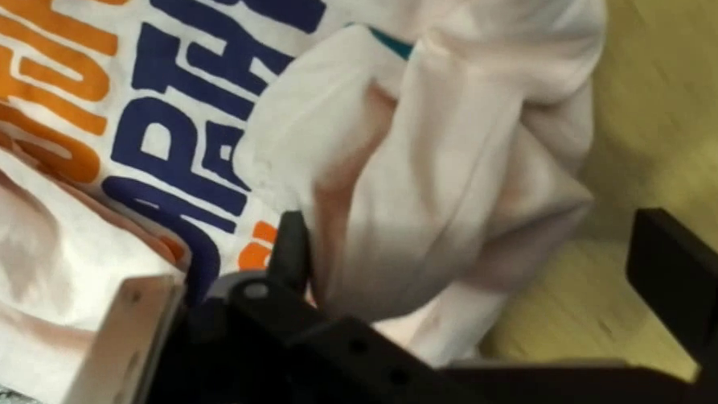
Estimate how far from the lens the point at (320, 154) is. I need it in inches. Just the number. 6.1
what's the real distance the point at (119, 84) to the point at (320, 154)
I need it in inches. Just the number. 3.0
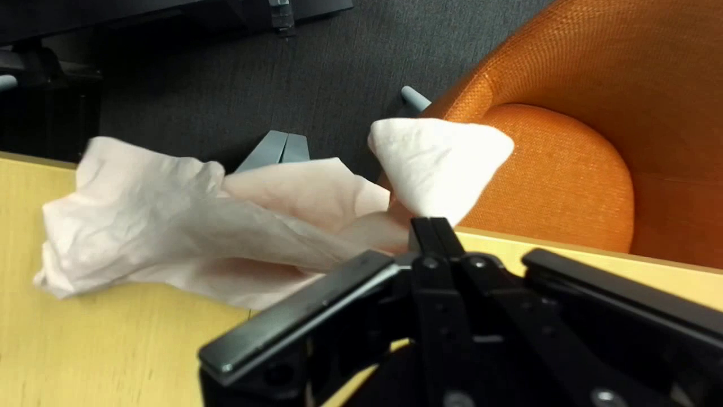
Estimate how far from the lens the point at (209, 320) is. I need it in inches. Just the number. 17.7
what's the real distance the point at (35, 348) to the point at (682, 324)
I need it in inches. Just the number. 21.5
